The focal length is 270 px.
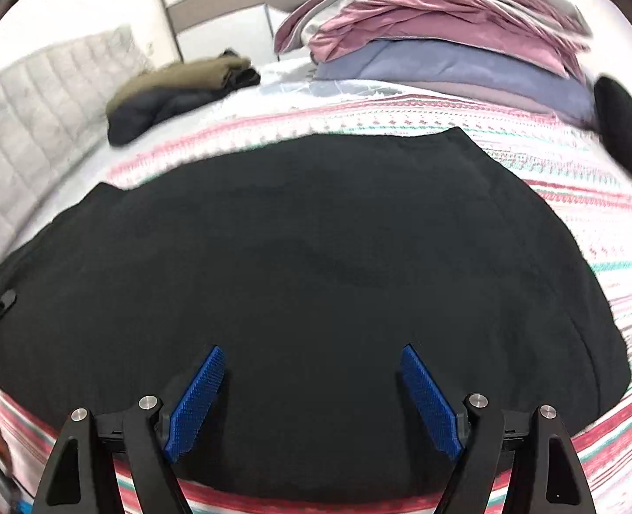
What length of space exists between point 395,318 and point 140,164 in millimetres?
616

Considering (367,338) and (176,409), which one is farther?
(367,338)

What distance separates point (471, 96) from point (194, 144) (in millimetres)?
643

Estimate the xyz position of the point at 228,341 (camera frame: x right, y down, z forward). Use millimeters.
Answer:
(-53, 51, 151)

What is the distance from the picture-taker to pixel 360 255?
0.188 m

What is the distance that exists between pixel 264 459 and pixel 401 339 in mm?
101

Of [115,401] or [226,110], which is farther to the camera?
[226,110]

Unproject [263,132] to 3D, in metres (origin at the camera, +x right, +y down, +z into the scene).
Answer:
(-0.096, -0.228, 0.453)

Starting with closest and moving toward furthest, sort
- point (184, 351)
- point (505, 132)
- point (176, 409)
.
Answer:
point (176, 409) → point (184, 351) → point (505, 132)

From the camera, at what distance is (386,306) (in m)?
0.161

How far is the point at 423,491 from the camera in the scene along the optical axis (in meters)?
0.087

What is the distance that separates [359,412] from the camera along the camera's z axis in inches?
4.77

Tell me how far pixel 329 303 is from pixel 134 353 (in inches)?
5.46

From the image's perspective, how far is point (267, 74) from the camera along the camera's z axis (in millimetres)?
857

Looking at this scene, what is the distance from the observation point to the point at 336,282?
0.175 metres

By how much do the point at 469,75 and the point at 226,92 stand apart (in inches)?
27.73

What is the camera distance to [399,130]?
393 mm

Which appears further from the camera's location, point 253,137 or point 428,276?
point 253,137

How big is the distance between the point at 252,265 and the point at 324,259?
0.051 m

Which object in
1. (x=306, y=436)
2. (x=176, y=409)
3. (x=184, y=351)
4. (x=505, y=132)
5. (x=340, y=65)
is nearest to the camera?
(x=176, y=409)

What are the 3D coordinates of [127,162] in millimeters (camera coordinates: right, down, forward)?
(-483, -251, 540)

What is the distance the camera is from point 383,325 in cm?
15.3

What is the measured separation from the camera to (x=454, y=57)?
1.455ft
